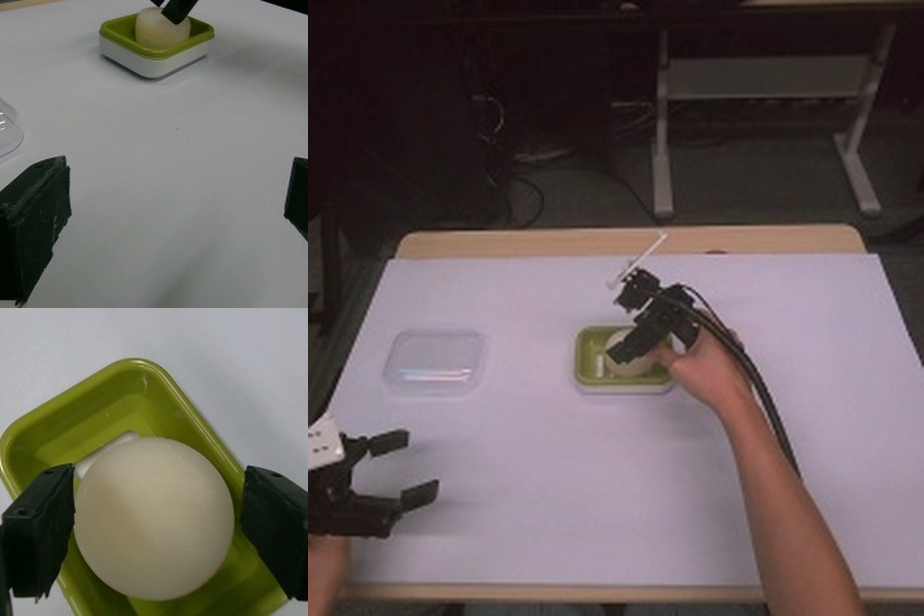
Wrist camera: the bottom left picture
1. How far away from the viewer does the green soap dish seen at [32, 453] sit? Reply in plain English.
The distance between the lens and the green soap dish seen at [32, 453] is 0.138 metres.
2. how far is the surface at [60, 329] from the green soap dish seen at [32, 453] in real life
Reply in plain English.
In the real scene, the green soap dish seen at [32, 453] and the surface at [60, 329] are separated by 0.097 metres, point to point.
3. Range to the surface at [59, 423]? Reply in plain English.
The surface at [59, 423] has a depth from the camera of 0.138 metres.
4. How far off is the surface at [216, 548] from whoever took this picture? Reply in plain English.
From where the picture was taken, the surface at [216, 548] is about 0.105 metres away.
